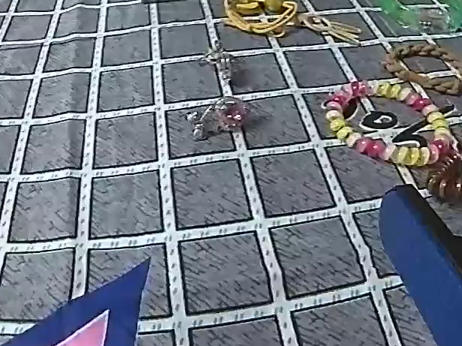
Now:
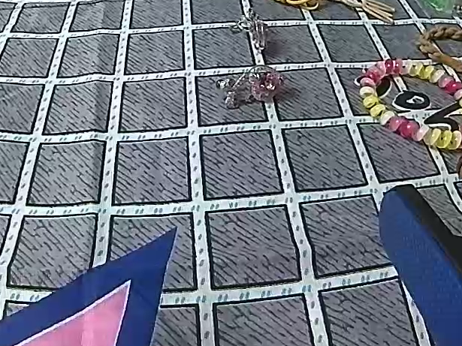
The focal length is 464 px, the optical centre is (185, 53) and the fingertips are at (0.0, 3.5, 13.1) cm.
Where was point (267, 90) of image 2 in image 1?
[234, 120]
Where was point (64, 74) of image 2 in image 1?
[40, 114]
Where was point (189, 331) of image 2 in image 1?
out of view
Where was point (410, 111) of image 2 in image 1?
[377, 131]
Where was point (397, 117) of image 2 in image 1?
[364, 138]
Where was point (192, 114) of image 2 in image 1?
[163, 147]
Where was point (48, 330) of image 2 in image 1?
out of view
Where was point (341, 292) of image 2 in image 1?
[312, 311]
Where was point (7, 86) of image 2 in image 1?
out of view
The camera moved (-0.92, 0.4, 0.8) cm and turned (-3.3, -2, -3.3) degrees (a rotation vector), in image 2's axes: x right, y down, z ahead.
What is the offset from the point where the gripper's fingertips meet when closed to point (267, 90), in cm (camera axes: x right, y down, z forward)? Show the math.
In image 1: (234, 120)
Lens distortion: small
Corrected for the turn = (234, 120) rotated by (3.3, 2, 3.3) degrees = (247, 96)
Parallax in x = 247 - 267 = -20 px
Pixels from centre = 247 - 185 = 62 px
Depth = (focal length × move right - pixels from centre × move ahead) / parallax = (464 × (-0.92) - 62 × 0.8) / (-20) = (-426.88 - 49.6) / (-20) = -476.48 / (-20) = 23.8 cm
Right of the camera = (x - centre x) × depth / focal length = (267 - 185) × 23.8 / 464 = 4.2 cm
Down from the camera = (y - centre y) × depth / focal length = (90 - 53) × 23.8 / 464 = 1.9 cm
From the fingertips = (right, down, depth) - fingertips = (4.2, 1.9, 23.8) - (0.0, 3.5, 13.1) = (4.2, -1.6, 10.7) cm
If I closed now, would that point be between the fingertips? no
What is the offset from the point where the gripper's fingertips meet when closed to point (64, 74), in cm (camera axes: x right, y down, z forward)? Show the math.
In image 1: (40, 114)
Lens distortion: small
Corrected for the turn = (40, 114) rotated by (3.3, 2, 3.3) degrees = (56, 79)
Parallax in x = 56 - 64 = -8 px, too small to triangulate
Depth ≈ 25.8 cm
Right of the camera ≈ -6.9 cm
Down from the camera ≈ 1.2 cm
From the fingertips = (right, down, depth) - fingertips = (-6.9, 1.2, 25.8) - (0.0, 3.5, 13.1) = (-6.9, -2.3, 12.7) cm
If I closed now, would that point be between the fingertips? no
